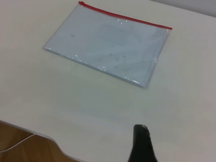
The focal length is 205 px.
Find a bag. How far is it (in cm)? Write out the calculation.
Location: (104, 47)
Opposite edges: (64, 21), (158, 58)
Size in the image = √((158 - 64)² + (58 - 21)²) = 101 px
Real size ≈ 31.4 cm
Depth = focal length · real size / size in the image = 205 · 31.4 / 101 = 63.7 cm
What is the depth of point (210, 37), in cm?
65.5
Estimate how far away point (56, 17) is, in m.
0.664
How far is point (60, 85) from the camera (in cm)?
53.0
